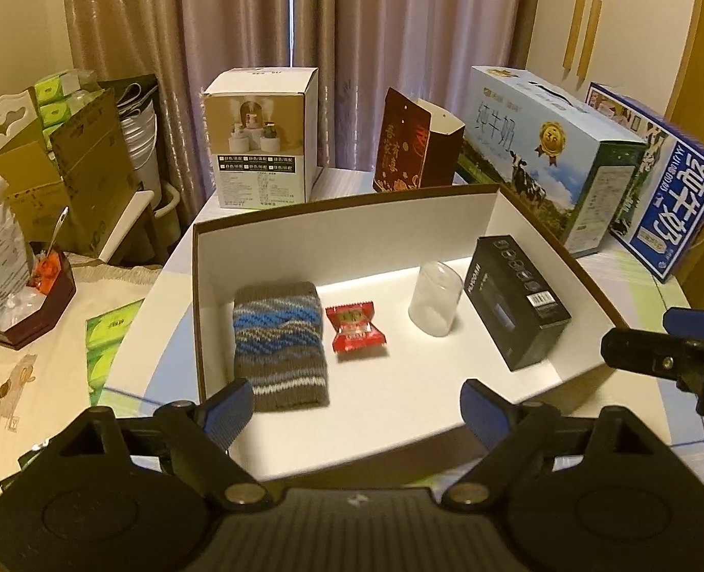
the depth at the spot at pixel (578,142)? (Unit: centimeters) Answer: 37.3
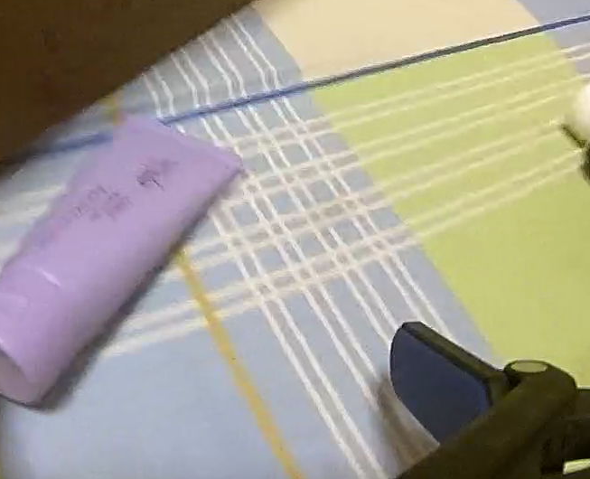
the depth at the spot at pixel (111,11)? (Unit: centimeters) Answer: 19.5
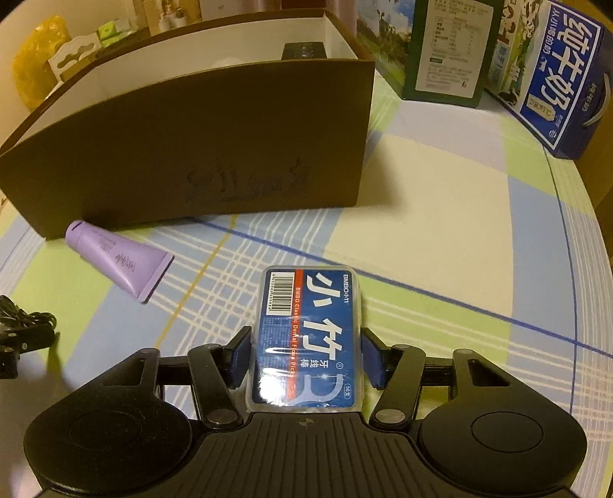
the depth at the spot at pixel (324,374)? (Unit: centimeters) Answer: 11.4
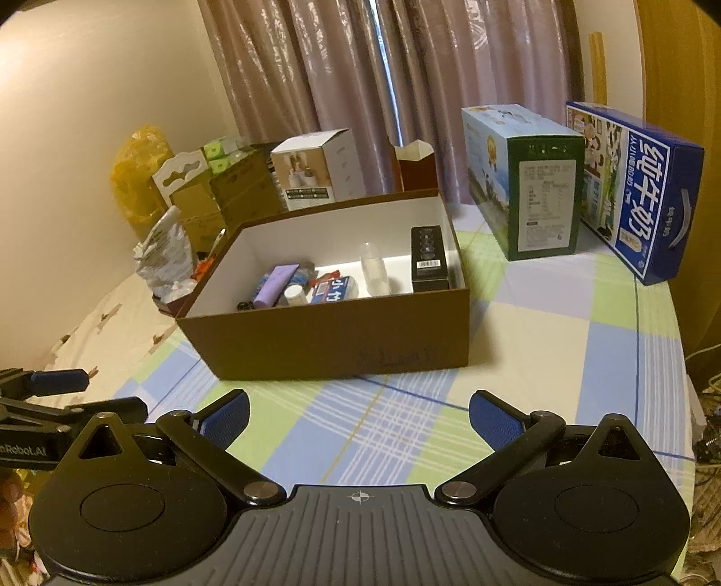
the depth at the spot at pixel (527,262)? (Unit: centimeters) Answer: 48.5
